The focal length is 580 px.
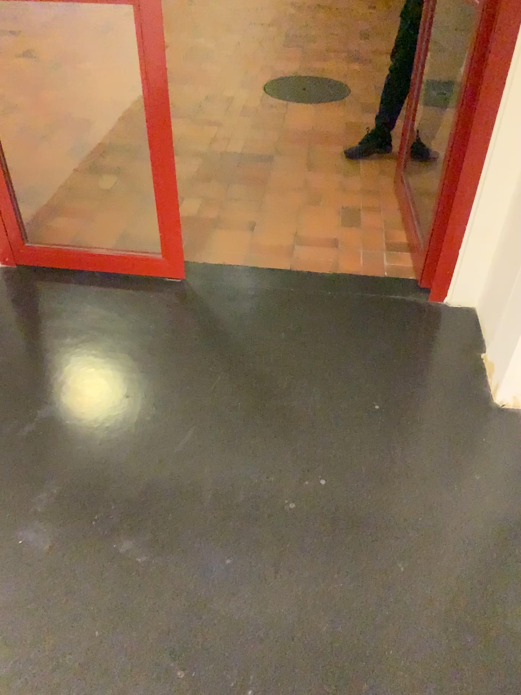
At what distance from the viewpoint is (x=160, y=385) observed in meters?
1.96

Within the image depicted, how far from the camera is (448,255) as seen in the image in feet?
7.17

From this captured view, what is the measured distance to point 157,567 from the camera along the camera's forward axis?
4.76 feet

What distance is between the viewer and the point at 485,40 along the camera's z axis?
1.78 meters

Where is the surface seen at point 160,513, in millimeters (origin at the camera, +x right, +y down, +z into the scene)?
(-270, 471, 1571)

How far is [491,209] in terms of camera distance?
2.02 m

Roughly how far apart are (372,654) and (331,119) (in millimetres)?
3503

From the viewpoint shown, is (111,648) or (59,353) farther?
(59,353)

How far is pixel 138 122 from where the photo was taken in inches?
156

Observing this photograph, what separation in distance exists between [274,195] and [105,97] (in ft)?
6.72

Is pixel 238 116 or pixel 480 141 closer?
pixel 480 141

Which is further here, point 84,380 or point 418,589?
point 84,380

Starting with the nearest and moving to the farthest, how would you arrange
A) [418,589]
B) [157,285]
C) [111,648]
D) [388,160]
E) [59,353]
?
[111,648] → [418,589] → [59,353] → [157,285] → [388,160]

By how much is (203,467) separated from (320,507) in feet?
1.18

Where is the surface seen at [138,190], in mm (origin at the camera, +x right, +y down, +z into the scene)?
(-647, -802, 3084)

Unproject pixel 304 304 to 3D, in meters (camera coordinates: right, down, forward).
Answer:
(0.18, -0.15, 2.32)

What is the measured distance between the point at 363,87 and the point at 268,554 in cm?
428

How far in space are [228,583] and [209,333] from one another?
0.98 m

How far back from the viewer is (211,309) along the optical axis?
2287 millimetres

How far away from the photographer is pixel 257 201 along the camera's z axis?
3000mm

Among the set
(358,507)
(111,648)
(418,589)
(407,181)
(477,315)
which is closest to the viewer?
(111,648)

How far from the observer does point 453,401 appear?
6.26ft

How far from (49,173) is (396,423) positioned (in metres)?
2.26
